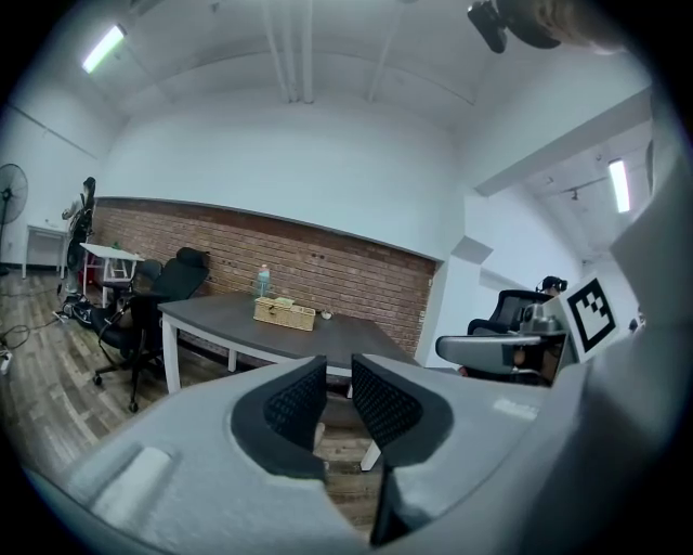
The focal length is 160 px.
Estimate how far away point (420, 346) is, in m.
1.44
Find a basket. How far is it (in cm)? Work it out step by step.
Position in the image: (273, 311)
Opposite edges: (255, 306), (315, 319)
Size in pixels = √((315 - 255)² + (319 - 306)²) = 61 px
Physical size ≈ 31.2 cm
Distance from the camera = focal length · physical size / size in pixels = 160 · 31.2 / 61 = 81.8 cm
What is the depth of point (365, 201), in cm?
129.8
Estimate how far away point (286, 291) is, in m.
1.35
